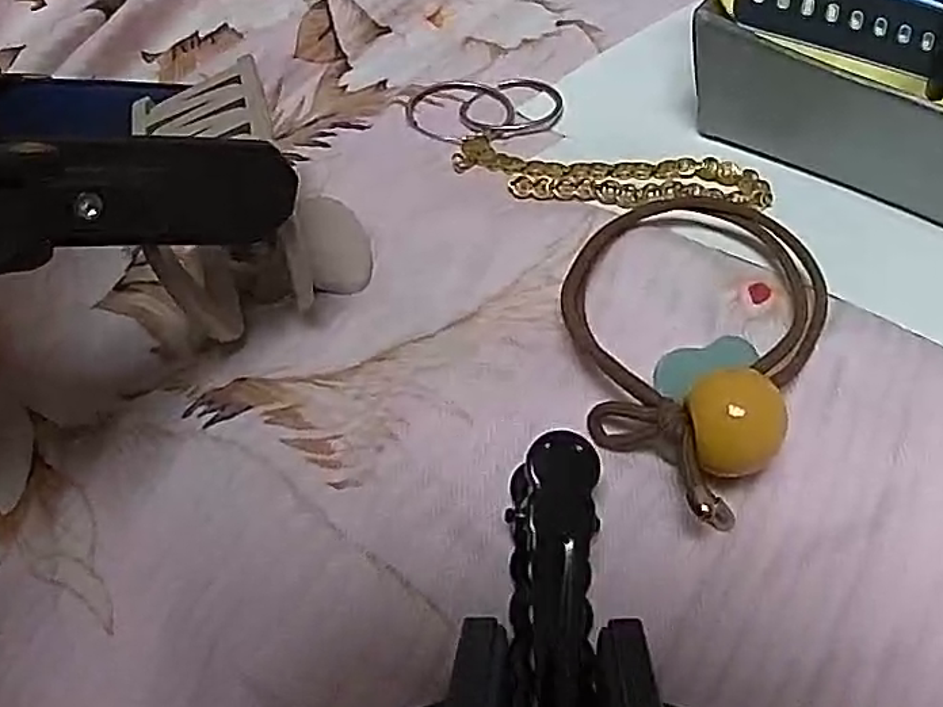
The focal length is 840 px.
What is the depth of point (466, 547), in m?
0.13
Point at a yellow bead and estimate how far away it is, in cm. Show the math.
Position in the image: (739, 415)
Opposite edges: (726, 368), (751, 473)
Size in the image = √((751 - 726)² + (473 - 368)²) = 108 px
Actual size ≈ 1.8 cm
Distance from the camera = focal length × actual size / size in the image = 840 × 1.8 / 108 = 14.0 cm
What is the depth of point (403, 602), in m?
0.13
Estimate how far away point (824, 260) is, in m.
0.17
